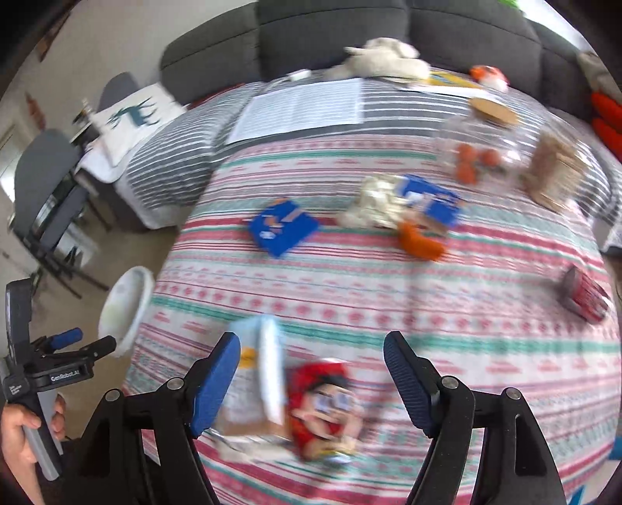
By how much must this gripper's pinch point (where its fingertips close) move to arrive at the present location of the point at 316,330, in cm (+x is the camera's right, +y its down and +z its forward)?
(0.3, 2.2, 11.2)

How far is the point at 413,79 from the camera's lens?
0.42m

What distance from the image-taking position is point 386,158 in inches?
13.97

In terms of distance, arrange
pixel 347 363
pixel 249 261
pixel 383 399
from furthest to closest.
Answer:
pixel 249 261 > pixel 347 363 > pixel 383 399

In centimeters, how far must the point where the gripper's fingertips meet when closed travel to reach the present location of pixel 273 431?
8.5

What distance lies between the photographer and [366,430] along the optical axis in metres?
0.17

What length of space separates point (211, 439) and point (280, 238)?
25.0 centimetres

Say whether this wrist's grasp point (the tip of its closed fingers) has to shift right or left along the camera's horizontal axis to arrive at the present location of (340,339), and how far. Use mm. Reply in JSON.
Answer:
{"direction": "right", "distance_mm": 27}

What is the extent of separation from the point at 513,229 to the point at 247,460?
1.390 feet

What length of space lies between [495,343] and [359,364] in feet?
0.47

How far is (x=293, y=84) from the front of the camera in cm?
57.6

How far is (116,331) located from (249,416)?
17.03 inches

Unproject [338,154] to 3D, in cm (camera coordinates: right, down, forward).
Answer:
(4.4, -20.8, 38.2)

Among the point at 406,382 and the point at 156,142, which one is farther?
the point at 156,142

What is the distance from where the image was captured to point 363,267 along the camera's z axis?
267 millimetres

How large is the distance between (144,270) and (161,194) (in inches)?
16.91

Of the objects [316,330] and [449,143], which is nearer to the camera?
[316,330]

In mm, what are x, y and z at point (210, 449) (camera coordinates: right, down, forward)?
(-108, 188, 187)

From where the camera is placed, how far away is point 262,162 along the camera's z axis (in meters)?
0.42

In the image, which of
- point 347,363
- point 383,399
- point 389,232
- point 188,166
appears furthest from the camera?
point 188,166

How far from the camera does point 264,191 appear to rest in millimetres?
374

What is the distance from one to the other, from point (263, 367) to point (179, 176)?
2.080 ft

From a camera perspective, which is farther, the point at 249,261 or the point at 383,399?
the point at 249,261

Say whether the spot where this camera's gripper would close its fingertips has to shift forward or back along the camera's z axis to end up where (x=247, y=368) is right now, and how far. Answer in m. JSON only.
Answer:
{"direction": "forward", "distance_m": 0.058}

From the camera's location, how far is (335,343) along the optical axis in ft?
0.75

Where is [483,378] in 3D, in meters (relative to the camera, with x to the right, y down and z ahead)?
(0.162, 0.100, 0.169)

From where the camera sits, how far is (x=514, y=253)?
0.22 m
